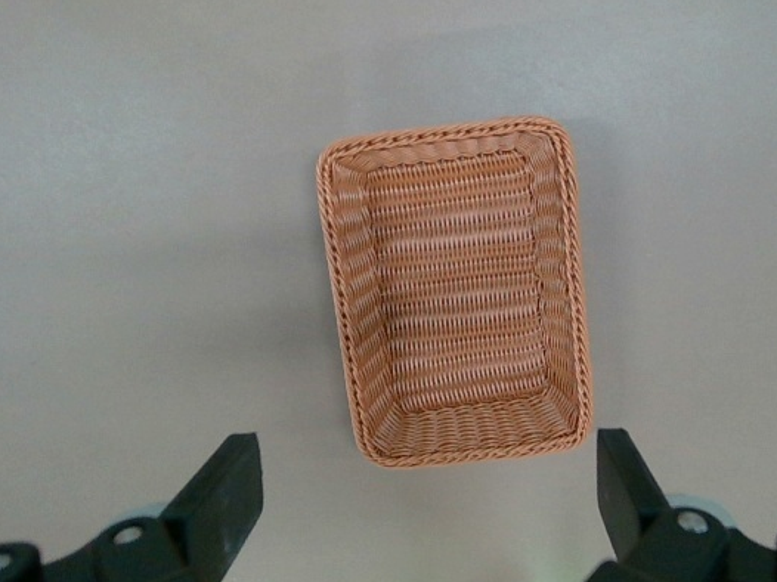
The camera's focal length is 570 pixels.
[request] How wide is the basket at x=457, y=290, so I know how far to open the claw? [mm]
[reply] That'd be about 242 mm.
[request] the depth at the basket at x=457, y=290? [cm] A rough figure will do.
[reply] Approximately 61 cm.
